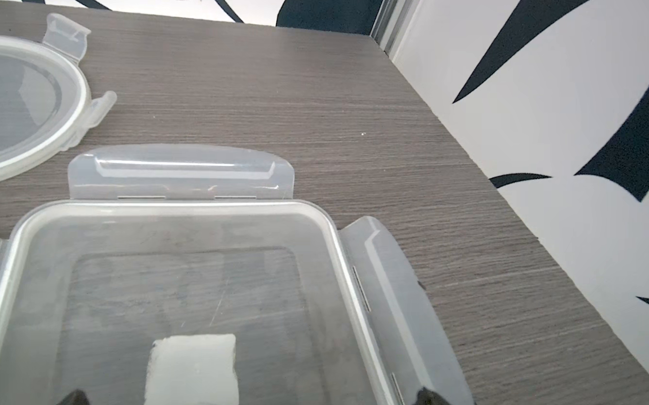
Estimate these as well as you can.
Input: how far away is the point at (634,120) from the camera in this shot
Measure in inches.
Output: 11.0 inches.
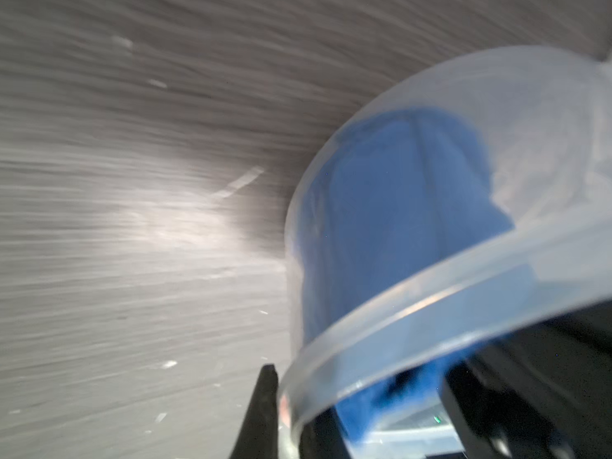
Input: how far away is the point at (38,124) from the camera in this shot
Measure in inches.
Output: 2.9 inches.
